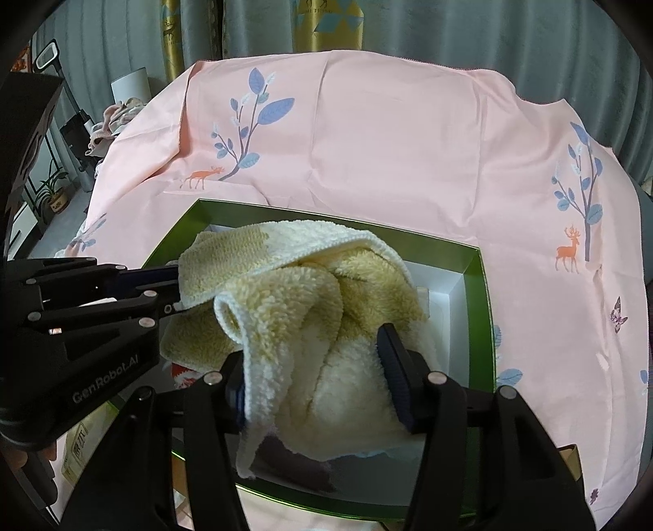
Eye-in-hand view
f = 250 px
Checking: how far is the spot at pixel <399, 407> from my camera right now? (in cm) Depth: 7.5 cm.
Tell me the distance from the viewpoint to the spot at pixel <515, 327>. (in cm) 20.9 cm, roughly.
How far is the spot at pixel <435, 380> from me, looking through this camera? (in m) I'd say 0.073 m.
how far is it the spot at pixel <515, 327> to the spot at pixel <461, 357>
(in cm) Roughly 10.0 cm.
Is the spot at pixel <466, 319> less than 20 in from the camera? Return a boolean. True
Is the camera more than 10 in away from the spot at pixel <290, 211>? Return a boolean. False
